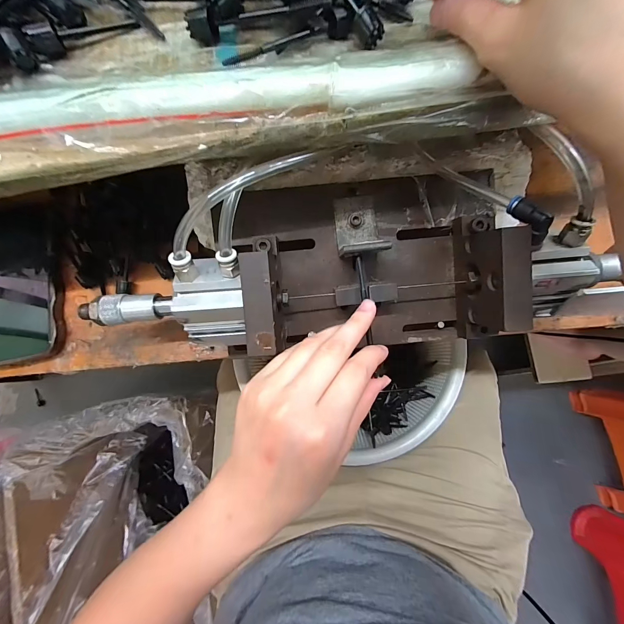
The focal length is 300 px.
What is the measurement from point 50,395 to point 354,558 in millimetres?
1155

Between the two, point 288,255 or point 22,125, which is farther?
point 288,255

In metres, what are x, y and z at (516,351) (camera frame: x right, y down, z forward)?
(0.605, 0.113, 0.881)

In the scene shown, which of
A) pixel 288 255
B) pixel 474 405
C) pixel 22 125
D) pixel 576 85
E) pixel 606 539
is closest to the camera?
pixel 576 85

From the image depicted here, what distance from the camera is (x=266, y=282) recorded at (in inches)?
7.89

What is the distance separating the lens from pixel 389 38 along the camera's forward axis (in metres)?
0.184

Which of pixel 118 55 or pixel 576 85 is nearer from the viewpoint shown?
pixel 576 85

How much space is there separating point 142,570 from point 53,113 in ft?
0.957

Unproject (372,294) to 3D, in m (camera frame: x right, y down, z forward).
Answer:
(0.049, -0.014, 0.241)

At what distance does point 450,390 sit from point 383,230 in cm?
31.3

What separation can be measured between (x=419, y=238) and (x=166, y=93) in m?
0.210

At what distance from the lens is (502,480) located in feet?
1.323

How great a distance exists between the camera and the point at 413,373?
1.796 ft

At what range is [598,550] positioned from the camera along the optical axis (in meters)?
0.841

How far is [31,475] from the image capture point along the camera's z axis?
0.553 meters

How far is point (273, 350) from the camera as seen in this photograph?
20.6cm

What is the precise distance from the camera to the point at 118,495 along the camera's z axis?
2.411 feet

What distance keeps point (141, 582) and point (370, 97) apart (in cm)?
34.0

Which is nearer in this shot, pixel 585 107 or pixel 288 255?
pixel 585 107

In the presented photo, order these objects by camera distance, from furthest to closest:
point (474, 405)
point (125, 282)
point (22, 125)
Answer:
point (474, 405), point (125, 282), point (22, 125)

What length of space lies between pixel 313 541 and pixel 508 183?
419 mm

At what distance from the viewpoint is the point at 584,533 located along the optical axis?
2.877 feet

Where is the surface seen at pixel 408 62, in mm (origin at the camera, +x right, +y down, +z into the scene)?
(54, -139, 162)
